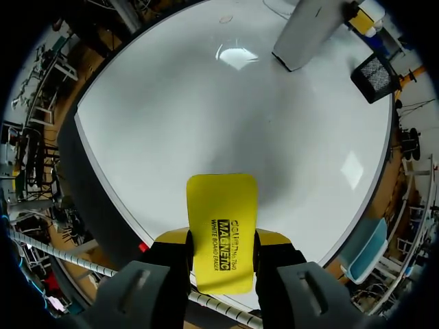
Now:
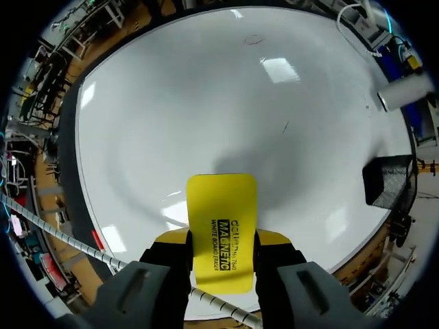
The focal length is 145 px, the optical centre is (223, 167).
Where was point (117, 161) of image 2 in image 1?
[152, 139]
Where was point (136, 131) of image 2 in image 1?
[164, 105]
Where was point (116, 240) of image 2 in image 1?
hidden
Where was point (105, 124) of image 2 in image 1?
[123, 118]
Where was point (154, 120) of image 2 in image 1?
[180, 89]
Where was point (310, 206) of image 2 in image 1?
[333, 109]
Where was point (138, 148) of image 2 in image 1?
[173, 115]
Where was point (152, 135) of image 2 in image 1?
[184, 99]
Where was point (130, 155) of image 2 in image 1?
[167, 125]
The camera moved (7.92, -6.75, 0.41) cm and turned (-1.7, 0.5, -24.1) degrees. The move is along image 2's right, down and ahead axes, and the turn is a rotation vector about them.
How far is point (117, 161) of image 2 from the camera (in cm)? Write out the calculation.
In image 1: (152, 139)
Lens distortion: too large to triangulate
Depth by eye ≈ 16.4 cm
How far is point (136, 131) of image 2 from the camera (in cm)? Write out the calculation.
In image 1: (164, 105)
Lens distortion: too large to triangulate
Depth by eye ≈ 16.5 cm
